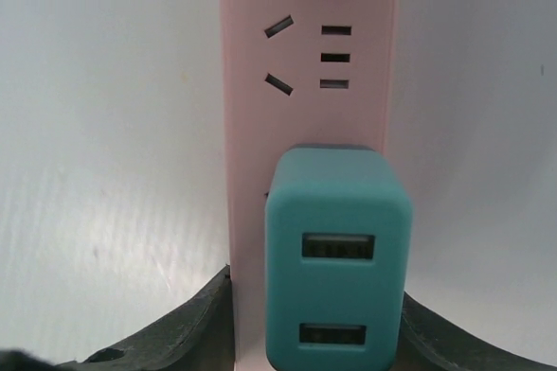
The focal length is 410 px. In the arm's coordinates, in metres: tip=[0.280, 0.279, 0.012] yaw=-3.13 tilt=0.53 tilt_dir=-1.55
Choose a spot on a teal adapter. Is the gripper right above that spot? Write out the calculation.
Teal adapter: pixel (339, 208)
Where the gripper would land: (304, 264)
Offset right in the picture ≈ 0.008 m
Offset up in the picture ≈ 0.045 m
Picture right, in the arm's axes = (cos(yaw), sin(yaw)) = (cos(-3.13), sin(-3.13)) = (-1.000, -0.012)
Picture up, in the arm's axes = (-sin(yaw), cos(yaw)) = (0.012, -1.000)
Move = offset right × picture right + offset up × picture up = 0.008 × (-1.000, -0.012) + 0.045 × (0.012, -1.000) = (-0.007, -0.045) m
New position = tip + move = (0.280, 0.279) + (-0.007, -0.045) = (0.273, 0.234) m
Length of the move = √((-0.007)² + (-0.045)²) = 0.046 m
Lined up (within 0.02 m)? 0.046 ≥ 0.02, so no
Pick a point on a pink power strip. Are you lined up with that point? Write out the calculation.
Pink power strip: pixel (306, 46)
Where the gripper would land: (304, 264)
Offset right in the picture ≈ 0.001 m
Offset up in the picture ≈ 0.075 m
Picture right, in the arm's axes = (cos(yaw), sin(yaw)) = (cos(-3.13), sin(-3.13)) = (-1.000, -0.012)
Picture up, in the arm's axes = (-sin(yaw), cos(yaw)) = (0.012, -1.000)
Move = offset right × picture right + offset up × picture up = 0.001 × (-1.000, -0.012) + 0.075 × (0.012, -1.000) = (0.000, -0.075) m
New position = tip + move = (0.280, 0.279) + (0.000, -0.075) = (0.280, 0.204) m
Length of the move = √(0.000² + (-0.075)²) = 0.075 m
Lined up (within 0.02 m)? 0.075 ≥ 0.02, so no
